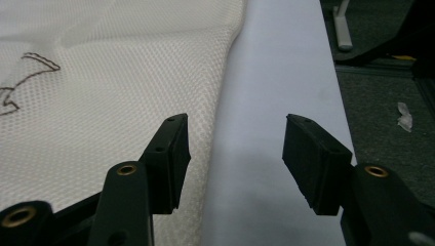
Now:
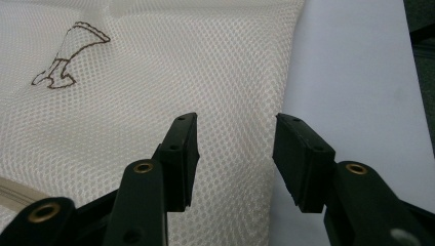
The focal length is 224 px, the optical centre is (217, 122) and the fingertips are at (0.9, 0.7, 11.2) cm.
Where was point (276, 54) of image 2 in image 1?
[208, 67]
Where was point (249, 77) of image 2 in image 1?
[185, 89]
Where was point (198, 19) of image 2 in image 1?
[141, 43]
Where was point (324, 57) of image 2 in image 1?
[257, 69]
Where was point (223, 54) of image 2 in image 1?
[163, 72]
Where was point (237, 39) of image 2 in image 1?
[175, 57]
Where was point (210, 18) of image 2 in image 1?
[152, 42]
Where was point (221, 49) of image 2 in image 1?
[161, 67]
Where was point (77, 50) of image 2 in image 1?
[23, 79]
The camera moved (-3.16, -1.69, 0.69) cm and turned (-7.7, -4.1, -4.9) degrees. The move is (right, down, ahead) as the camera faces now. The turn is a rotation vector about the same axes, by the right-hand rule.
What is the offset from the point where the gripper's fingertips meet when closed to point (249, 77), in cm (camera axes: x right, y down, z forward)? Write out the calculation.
Match in image 1: (185, 89)
Lens distortion: small
Corrected for the turn = (185, 89) rotated by (7.7, 4.1, 4.9) degrees = (205, 56)
Shift in x = 205 - 249 = -44 px
Pixels from centre = 205 - 217 = -12 px
Depth = (focal length * move right - pixels from centre * move ahead) / shift = (224 * (-3.16) - (-12) * 0.69) / (-44) = (-707.84 - (-8.28)) / (-44) = -699.56 / (-44) = 15.9 cm
Right of the camera = (x - centre x) * depth / focal length = (249 - 217) * 15.9 / 224 = 2.3 cm
Down from the camera = (y - centre y) * depth / focal length = (77 - 122) * 15.9 / 224 = -3.2 cm
From the fingertips = (right, down, depth) - fingertips = (2.3, -3.2, 15.9) - (0.9, 0.7, 11.2) = (1.4, -3.9, 4.7) cm
Would closing now pinch that exact spot? no
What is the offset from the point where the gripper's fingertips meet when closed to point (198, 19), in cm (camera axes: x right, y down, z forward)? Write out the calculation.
Match in image 1: (141, 43)
Lens distortion: small
Corrected for the turn = (141, 43) rotated by (7.7, 4.1, 4.9) degrees = (163, 3)
Shift in x = 163 - 198 = -35 px
Pixels from centre = 163 - 217 = -54 px
Depth = (focal length * move right - pixels from centre * move ahead) / shift = (224 * (-3.16) - (-54) * 0.69) / (-35) = (-707.84 - (-37.26)) / (-35) = -670.58 / (-35) = 19.2 cm
Right of the camera = (x - centre x) * depth / focal length = (198 - 217) * 19.2 / 224 = -1.6 cm
Down from the camera = (y - centre y) * depth / focal length = (19 - 122) * 19.2 / 224 = -8.8 cm
From the fingertips = (right, down, depth) - fingertips = (-1.6, -8.8, 19.2) - (0.9, 0.7, 11.2) = (-2.5, -9.5, 8.0) cm
Would closing now pinch that exact spot? no
